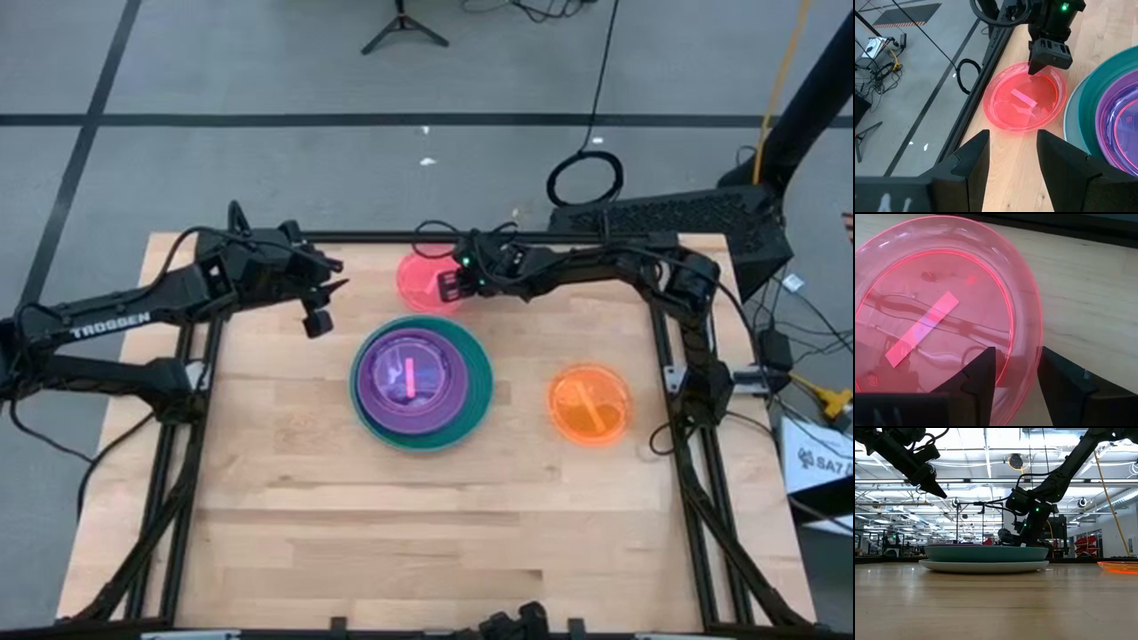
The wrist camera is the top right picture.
The segment joining pixel (958, 134) and the pink plate at (1025, 97) has a length of 0.15m.
Looking through the camera, the pink plate at (1025, 97) is about 0.36m away.
The range from the camera to pixel (924, 91) is 1.99m.
